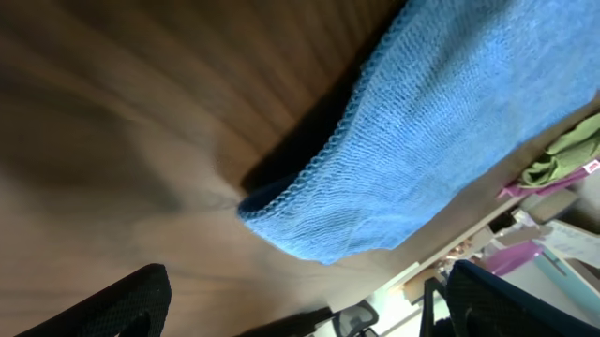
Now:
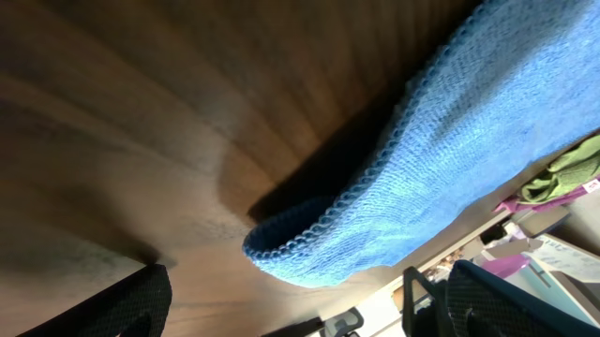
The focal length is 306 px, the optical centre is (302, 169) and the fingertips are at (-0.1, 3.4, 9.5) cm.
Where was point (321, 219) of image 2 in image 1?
[296, 181]
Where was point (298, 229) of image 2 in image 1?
[278, 191]
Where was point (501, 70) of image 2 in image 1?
[451, 52]
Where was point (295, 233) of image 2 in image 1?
[276, 195]
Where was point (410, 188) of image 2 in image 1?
[391, 165]
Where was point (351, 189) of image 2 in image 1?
[318, 154]
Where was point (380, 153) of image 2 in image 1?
[339, 123]
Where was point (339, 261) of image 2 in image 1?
[330, 233]
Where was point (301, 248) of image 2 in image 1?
[282, 206]
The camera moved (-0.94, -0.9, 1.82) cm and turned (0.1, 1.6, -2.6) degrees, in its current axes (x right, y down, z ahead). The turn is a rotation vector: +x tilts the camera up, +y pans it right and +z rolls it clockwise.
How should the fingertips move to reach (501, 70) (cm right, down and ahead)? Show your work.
Match in image 1: (451, 52)
Lens distortion: small
Without the rotation = (451, 52) rotated by (-0.1, -1.6, 2.6) degrees = (446, 61)
Disparity in x = 446 - 501 = -55 px
Pixels from centre = 446 - 302 = 144 px
Depth = (focal length * move right - pixels from centre * move ahead) / disparity = (306 * (-0.94) - 144 * 1.82) / (-55) = (-287.64 - 262.08) / (-55) = -549.72 / (-55) = 10.0 cm
Right of the camera = (x - centre x) * depth / focal length = (501 - 302) * 10.0 / 306 = 6.5 cm
Down from the camera = (y - centre y) * depth / focal length = (70 - 169) * 10.0 / 306 = -3.2 cm
Offset = (right, down, depth) - fingertips = (6.5, -3.2, 10.0) - (-0.1, 3.4, 9.5) = (6.6, -6.6, 0.5) cm
Is that point where the fingertips would close? no
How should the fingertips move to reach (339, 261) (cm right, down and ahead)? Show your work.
Match in image 1: (330, 233)
Lens distortion: small
Without the rotation = (330, 233) rotated by (-0.1, -1.6, 2.6) degrees = (318, 234)
Disparity in y = 234 - 261 = -27 px
Pixels from centre = 234 - 169 = 65 px
Depth = (focal length * move down - pixels from centre * move ahead) / disparity = (306 * (-0.9) - 65 * 1.82) / (-27) = (-275.4 - 118.3) / (-27) = -393.7 / (-27) = 14.6 cm
Right of the camera = (x - centre x) * depth / focal length = (339 - 302) * 14.6 / 306 = 1.8 cm
Down from the camera = (y - centre y) * depth / focal length = (261 - 169) * 14.6 / 306 = 4.4 cm
Offset = (right, down, depth) - fingertips = (1.8, 4.4, 14.6) - (-0.1, 3.4, 9.5) = (1.9, 1.0, 5.1) cm
Is that point where the fingertips would close? no
